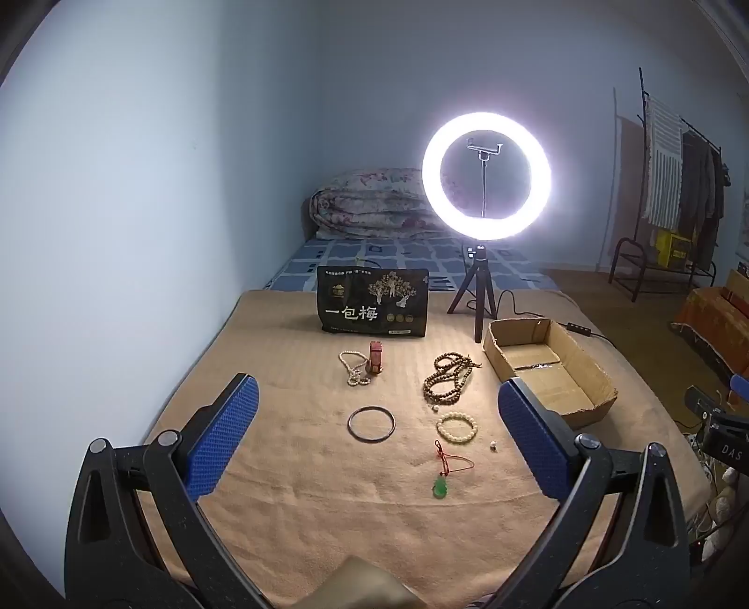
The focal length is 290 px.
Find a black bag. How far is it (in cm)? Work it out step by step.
Pixel: (357, 299)
Opposite edges: (317, 298), (427, 303)
Apparent size = sqrt((427 - 317)^2 + (303 - 298)^2) = 110 px
Physical size ≈ 23.4 cm
Depth = focal length * physical size / apparent size = 290 * 23.4 / 110 = 61.7 cm
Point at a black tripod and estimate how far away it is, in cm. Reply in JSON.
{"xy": [480, 269], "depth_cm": 59.4}
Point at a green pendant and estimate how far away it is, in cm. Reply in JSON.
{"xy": [440, 485], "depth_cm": 30.8}
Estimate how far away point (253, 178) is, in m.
0.770
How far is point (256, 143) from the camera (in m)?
0.749
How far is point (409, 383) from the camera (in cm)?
48.8
